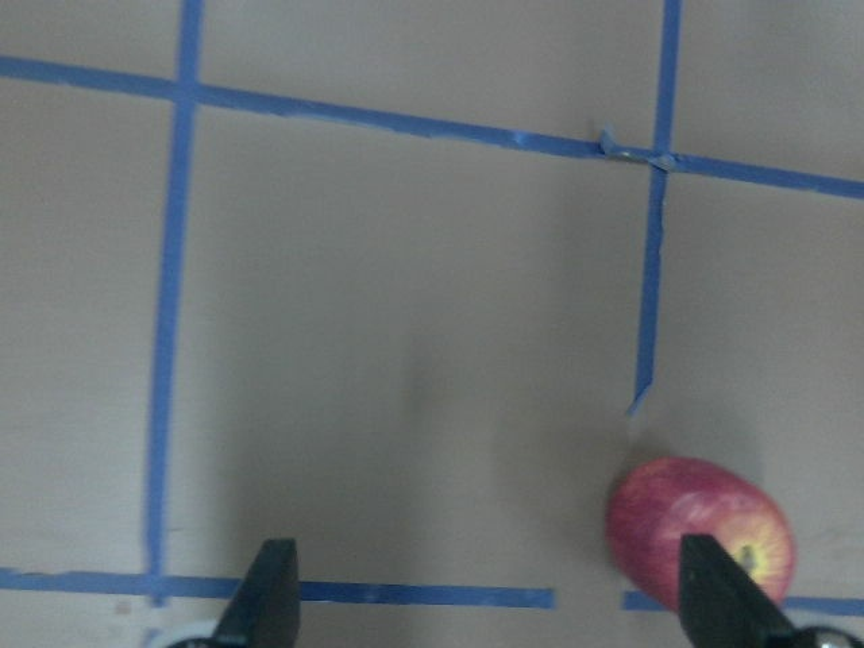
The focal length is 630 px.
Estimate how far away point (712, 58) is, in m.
0.343
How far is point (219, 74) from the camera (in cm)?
30.8
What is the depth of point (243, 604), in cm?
11.7
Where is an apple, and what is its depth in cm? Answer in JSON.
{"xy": [670, 498], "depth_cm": 29.2}
